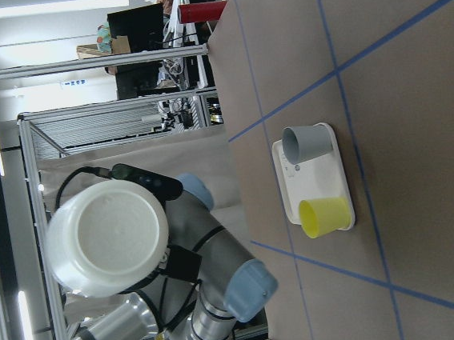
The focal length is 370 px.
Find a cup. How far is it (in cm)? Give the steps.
Location: (327, 214)
Edges: (301, 221), (349, 210)
Apparent size = √((349 - 301)² + (221 - 210)²) = 49 px
True size ≈ 9.4 cm
Distance from the camera = focal length × true size / apparent size = 370 × 9.4 / 49 = 71.0 cm
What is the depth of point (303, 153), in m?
0.707
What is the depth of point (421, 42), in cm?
49.0
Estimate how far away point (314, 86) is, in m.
0.771
